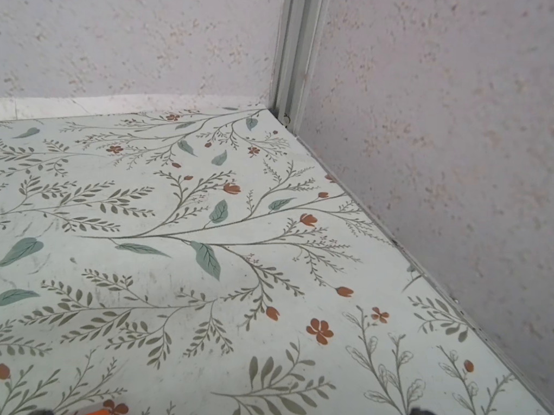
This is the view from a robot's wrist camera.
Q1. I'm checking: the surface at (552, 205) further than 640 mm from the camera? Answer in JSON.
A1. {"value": false}

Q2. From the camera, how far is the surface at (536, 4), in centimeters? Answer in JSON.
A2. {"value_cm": 26.8}

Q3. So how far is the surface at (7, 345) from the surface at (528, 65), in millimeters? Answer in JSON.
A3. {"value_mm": 371}

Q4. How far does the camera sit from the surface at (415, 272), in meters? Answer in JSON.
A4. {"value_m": 0.291}

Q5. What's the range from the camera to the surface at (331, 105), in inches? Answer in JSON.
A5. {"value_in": 18.5}

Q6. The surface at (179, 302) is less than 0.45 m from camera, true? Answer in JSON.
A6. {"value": true}

